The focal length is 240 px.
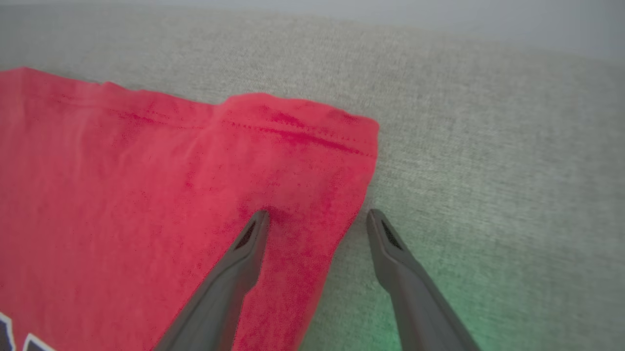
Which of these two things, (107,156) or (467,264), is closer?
(467,264)

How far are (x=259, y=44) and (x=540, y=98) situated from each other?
0.187 metres

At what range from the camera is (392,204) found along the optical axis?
0.421 feet

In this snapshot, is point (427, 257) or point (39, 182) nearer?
point (427, 257)

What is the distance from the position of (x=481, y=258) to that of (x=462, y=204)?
28mm

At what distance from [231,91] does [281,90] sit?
0.118 feet

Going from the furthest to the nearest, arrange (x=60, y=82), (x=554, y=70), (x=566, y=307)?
1. (x=60, y=82)
2. (x=554, y=70)
3. (x=566, y=307)

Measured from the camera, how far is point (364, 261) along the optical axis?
124 mm

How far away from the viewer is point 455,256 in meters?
0.118

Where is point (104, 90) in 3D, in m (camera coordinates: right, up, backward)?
(-0.147, 0.060, -0.167)

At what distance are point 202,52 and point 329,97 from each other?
110mm

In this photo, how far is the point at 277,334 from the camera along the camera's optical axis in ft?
0.362

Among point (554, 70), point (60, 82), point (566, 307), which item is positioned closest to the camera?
point (566, 307)

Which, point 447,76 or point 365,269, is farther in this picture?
point 447,76

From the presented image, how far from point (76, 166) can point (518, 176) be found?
0.863 ft

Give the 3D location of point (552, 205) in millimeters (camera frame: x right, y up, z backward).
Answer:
(124, -16, -120)

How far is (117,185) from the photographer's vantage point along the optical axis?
0.142 metres

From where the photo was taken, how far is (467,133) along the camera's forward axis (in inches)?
5.38

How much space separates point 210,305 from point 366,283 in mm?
82

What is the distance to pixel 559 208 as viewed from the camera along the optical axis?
11.9cm

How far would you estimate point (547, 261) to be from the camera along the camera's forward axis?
0.113 meters

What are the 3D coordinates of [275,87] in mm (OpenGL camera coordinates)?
(-25, 59, -164)

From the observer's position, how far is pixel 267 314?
0.108m
